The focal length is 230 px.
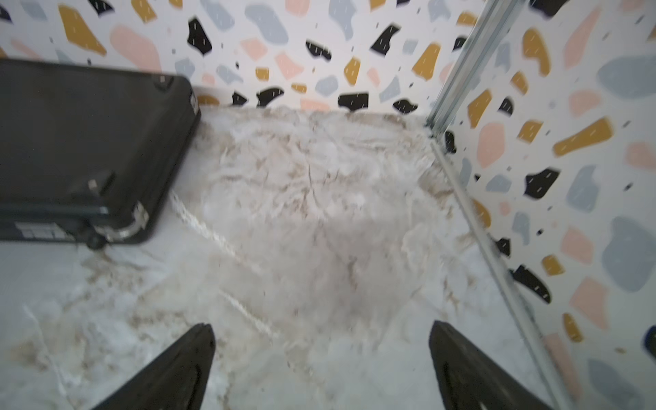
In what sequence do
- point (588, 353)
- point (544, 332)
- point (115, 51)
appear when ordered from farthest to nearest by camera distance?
point (115, 51) → point (544, 332) → point (588, 353)

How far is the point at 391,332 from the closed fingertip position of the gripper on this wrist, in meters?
0.153

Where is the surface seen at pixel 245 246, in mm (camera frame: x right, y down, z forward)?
(-83, 43, 248)

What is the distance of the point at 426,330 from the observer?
22.3cm

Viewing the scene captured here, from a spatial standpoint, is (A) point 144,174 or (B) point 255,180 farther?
(B) point 255,180

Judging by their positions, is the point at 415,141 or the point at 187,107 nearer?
the point at 187,107

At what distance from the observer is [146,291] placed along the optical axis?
8.41 inches

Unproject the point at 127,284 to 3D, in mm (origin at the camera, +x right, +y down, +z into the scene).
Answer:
(-183, 71, 215)

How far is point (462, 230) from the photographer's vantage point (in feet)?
0.957

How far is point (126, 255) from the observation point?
229 millimetres

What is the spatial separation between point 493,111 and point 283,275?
37.0 centimetres

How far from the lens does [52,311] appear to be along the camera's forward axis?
197 millimetres

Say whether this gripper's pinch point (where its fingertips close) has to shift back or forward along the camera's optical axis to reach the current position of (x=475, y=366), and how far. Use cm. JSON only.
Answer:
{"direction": "back", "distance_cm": 2.6}

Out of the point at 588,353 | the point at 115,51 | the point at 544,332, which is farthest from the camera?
the point at 115,51

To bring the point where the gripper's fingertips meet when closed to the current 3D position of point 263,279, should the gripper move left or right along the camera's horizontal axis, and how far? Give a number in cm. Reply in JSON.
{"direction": "left", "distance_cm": 6.1}

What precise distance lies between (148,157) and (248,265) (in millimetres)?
141

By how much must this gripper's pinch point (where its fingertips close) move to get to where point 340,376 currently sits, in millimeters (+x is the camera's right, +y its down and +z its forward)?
(14, 87, 100)

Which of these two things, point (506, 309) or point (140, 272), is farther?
point (506, 309)

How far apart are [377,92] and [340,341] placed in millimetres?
368

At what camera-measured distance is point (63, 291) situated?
20.5 cm

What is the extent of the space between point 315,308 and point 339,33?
34.6cm

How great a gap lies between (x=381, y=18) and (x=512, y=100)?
0.691ft

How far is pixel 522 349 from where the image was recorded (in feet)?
0.732

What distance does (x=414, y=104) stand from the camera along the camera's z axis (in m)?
0.428

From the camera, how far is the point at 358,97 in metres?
0.411

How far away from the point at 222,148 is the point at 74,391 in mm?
257

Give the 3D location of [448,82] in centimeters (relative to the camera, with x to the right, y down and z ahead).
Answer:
(21.6, -19.5, 39.6)
